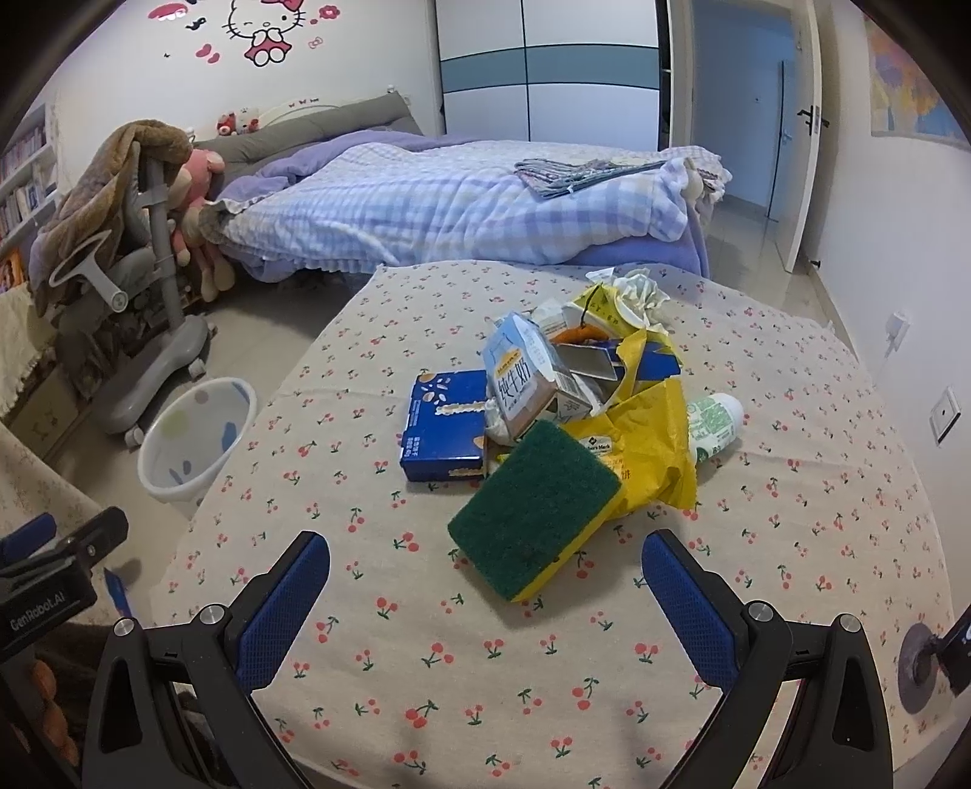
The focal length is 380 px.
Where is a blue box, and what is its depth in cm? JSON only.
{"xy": [446, 427], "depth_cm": 26.1}
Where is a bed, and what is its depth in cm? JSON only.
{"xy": [454, 199], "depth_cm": 56.6}
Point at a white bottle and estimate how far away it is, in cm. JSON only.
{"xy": [717, 422], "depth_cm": 24.9}
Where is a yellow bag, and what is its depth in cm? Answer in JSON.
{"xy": [644, 449], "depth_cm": 20.1}
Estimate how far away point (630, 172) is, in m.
0.41
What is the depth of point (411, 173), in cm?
67.7
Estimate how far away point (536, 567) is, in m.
0.18
